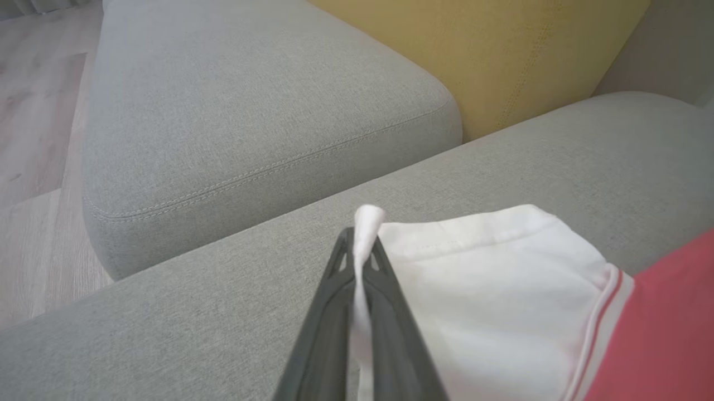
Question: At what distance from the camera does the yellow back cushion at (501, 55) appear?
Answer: about 409 mm

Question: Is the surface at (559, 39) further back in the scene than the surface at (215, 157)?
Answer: yes

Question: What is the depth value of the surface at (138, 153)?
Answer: about 305 mm

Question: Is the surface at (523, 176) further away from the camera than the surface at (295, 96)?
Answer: no

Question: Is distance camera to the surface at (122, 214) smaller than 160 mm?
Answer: no

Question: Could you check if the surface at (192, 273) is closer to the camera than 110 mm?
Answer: no

